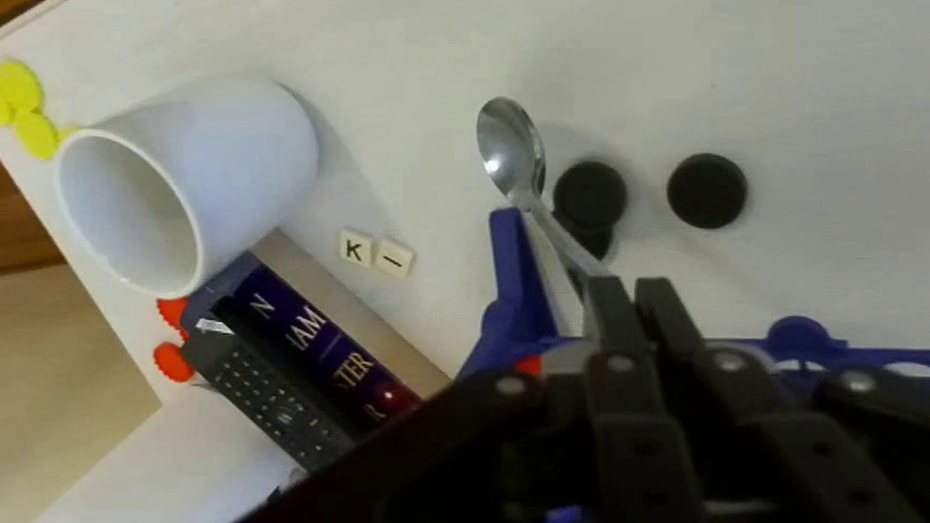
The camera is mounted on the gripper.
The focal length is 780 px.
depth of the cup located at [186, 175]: 12.2 inches.
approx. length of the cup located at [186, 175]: 4.5 inches.
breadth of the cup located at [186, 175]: 2.9 inches.
